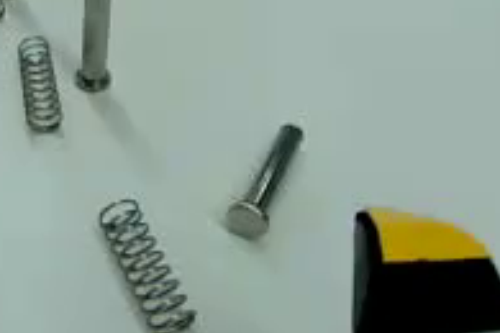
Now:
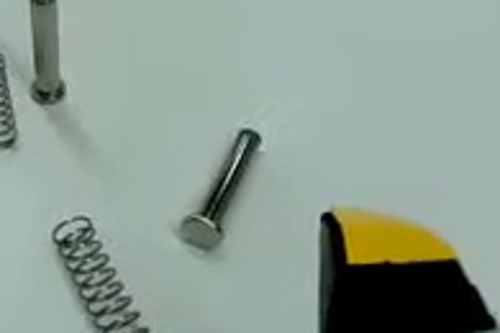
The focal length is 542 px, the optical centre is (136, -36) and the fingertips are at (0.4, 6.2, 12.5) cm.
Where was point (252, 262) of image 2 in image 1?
[293, 254]
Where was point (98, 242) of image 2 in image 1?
[146, 225]
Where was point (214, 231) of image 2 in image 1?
[260, 220]
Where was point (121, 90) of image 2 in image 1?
[162, 85]
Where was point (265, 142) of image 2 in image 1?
[305, 138]
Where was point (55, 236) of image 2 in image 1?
[101, 220]
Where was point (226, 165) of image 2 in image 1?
[270, 158]
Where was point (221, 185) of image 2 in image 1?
[266, 177]
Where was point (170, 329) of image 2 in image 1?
[214, 314]
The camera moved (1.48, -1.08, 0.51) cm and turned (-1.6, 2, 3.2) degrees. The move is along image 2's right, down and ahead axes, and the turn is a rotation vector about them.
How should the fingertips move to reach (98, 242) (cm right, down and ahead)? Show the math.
In image 1: (146, 225)
Lens distortion: too large to triangulate
Estimated depth ≈ 18.0 cm
Right of the camera ≈ -1.4 cm
Down from the camera ≈ 10.2 cm
Offset = (right, down, depth) - fingertips = (-1.4, 10.2, 18.0) - (0.4, 6.2, 12.5) = (-1.8, 4.0, 5.5) cm
Between the fingers? no
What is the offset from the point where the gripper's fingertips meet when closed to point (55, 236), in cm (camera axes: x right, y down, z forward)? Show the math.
In image 1: (101, 220)
Lens distortion: too large to triangulate
Estimated depth ≈ 18.0 cm
Right of the camera ≈ -3.0 cm
Down from the camera ≈ 10.0 cm
Offset = (right, down, depth) - fingertips = (-3.0, 10.0, 18.0) - (0.4, 6.2, 12.5) = (-3.4, 3.8, 5.5) cm
Between the fingers? no
